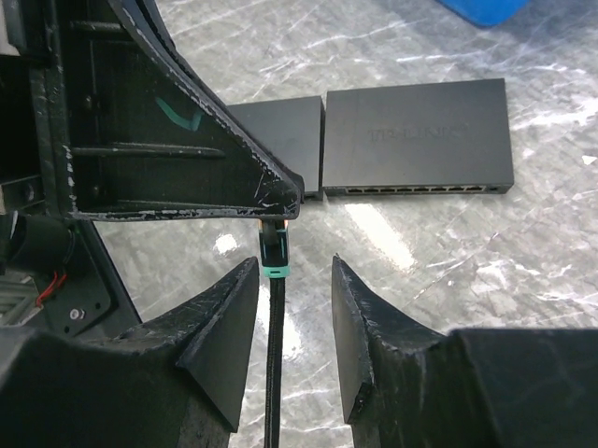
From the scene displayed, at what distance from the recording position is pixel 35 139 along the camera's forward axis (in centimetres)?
12.7

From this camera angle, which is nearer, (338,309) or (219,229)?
(338,309)

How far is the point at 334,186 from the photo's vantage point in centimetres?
32.8

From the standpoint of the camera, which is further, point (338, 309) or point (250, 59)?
point (250, 59)

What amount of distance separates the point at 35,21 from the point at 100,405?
0.373 feet

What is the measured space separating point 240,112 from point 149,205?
0.839ft

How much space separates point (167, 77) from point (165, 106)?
0.037 ft

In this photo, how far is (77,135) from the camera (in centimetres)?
12.0

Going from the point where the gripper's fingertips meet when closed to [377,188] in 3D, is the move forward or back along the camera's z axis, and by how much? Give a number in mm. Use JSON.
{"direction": "forward", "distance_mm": 175}

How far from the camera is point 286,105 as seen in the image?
0.360 meters

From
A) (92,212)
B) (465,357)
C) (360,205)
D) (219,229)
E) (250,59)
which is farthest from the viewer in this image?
(250,59)

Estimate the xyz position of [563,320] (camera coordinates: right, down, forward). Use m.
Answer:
(0.201, 0.077, 0.283)

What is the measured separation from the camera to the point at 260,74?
1.344 ft

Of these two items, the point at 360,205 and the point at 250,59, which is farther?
the point at 250,59

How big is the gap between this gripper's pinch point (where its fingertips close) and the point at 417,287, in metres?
0.196

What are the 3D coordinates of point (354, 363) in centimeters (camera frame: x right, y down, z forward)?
(1.0, 2.9, 7.5)

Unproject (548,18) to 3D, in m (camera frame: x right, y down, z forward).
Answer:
(0.234, -0.198, 0.352)

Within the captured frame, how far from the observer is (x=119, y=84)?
12.7 cm

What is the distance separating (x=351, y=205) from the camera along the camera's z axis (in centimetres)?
34.5

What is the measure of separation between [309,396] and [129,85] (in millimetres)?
274

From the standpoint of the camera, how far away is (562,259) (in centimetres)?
29.5

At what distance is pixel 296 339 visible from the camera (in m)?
0.324

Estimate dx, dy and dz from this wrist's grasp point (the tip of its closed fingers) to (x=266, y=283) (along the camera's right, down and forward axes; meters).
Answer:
(-0.031, 0.039, 0.195)

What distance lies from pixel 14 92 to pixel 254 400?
286 mm

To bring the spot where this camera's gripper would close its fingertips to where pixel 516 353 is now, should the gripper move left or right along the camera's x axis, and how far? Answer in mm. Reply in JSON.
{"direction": "right", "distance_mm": 24}

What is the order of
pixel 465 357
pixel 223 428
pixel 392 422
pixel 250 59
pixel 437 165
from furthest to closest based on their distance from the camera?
pixel 250 59 > pixel 437 165 > pixel 223 428 > pixel 392 422 > pixel 465 357

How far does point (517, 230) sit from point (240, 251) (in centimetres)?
24.8
